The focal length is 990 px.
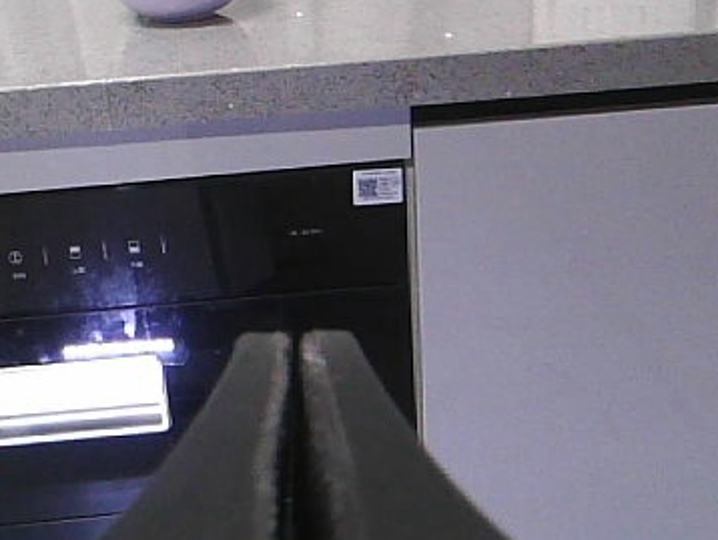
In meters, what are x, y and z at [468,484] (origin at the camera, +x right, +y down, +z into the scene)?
(0.096, 0.190, 0.929)

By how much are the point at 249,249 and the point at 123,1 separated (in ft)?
0.835

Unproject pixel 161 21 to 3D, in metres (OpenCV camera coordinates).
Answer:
(-0.176, -0.221, 0.862)

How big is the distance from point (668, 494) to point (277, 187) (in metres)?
0.463

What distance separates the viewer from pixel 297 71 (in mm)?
721

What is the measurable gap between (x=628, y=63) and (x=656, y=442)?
35.8cm

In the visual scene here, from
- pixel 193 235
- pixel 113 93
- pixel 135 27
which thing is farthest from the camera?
pixel 135 27

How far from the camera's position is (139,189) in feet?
2.533

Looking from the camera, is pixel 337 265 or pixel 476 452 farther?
pixel 476 452

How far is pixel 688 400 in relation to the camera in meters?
0.905

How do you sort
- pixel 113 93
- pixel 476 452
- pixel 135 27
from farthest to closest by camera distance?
1. pixel 476 452
2. pixel 135 27
3. pixel 113 93

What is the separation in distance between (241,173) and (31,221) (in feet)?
0.561

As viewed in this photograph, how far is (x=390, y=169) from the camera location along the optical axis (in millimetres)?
785

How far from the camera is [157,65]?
737mm

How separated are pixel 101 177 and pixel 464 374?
0.348 m

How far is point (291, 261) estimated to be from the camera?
815mm

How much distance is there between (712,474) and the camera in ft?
3.099

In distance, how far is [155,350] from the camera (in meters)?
0.840

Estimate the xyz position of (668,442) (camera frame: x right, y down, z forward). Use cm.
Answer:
(27.1, 14.9, 92.4)

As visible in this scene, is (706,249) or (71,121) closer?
(71,121)

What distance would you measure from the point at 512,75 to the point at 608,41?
0.243 feet

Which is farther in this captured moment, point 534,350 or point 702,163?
point 534,350

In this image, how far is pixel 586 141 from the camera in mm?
781
